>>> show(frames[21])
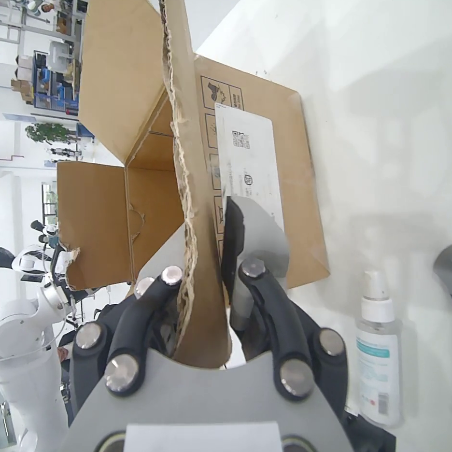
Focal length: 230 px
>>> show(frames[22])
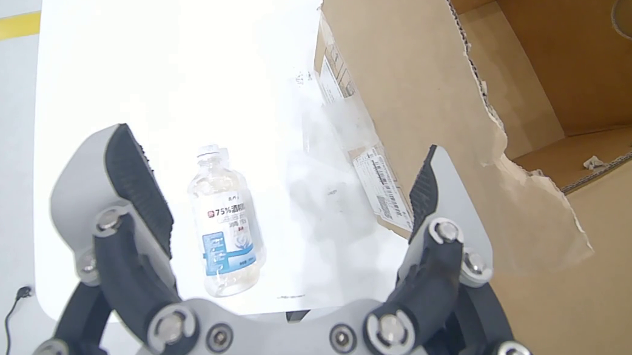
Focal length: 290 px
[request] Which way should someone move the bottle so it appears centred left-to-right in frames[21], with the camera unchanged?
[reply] Left.
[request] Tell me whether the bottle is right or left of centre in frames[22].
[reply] Left.
